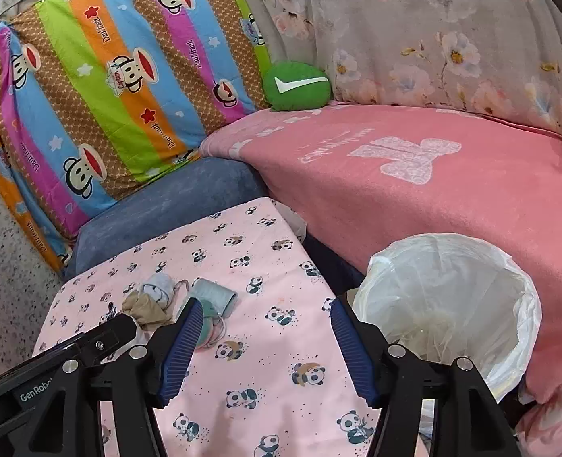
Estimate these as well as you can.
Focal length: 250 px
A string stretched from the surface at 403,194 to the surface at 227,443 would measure 441 millimetres.
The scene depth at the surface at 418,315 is 386 millimetres.
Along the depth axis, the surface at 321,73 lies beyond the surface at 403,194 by 742 millimetres.
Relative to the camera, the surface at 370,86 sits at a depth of 983 millimetres.
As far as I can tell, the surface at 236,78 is 1080 millimetres from the camera.
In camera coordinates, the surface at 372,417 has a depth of 171 millimetres.
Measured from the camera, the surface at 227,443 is 175 millimetres away.
